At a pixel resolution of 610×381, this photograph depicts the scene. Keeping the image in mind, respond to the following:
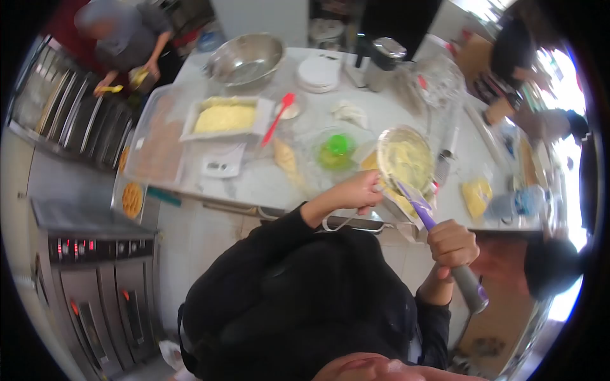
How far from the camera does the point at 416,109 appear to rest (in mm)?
553

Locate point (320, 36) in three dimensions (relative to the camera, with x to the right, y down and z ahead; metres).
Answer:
(0.200, -1.323, 1.352)

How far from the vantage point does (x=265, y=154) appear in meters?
0.52

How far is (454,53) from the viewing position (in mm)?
1676

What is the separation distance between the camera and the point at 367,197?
305mm

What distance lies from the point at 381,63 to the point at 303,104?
273mm

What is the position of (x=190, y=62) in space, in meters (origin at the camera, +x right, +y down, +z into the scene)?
(-0.448, -0.516, 0.609)

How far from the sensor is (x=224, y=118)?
0.47 m

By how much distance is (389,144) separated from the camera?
0.40m

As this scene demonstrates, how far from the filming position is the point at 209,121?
461 millimetres

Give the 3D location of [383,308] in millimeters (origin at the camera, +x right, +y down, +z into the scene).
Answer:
(116, 167, 208)

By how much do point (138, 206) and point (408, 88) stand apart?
1376 millimetres

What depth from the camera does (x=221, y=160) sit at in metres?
0.51

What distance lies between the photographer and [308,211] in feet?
1.06

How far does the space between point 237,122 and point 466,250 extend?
1.693 feet

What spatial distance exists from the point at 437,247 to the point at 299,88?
570 mm
